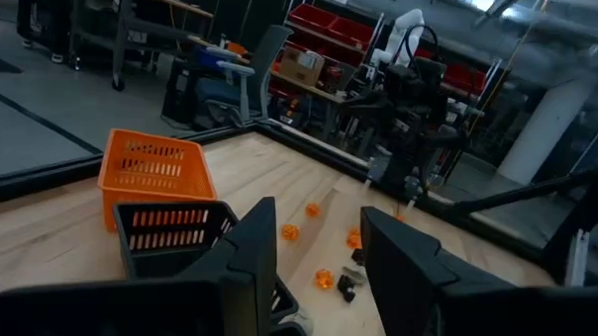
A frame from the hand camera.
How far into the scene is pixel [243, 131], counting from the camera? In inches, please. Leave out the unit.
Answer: 30.2
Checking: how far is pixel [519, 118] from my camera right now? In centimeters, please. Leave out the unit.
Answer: 419.3
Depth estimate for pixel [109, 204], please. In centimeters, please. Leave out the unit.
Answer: 31.2
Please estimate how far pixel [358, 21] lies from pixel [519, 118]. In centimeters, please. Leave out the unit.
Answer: 250.7
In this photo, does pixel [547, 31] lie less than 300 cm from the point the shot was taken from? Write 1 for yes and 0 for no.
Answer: 0
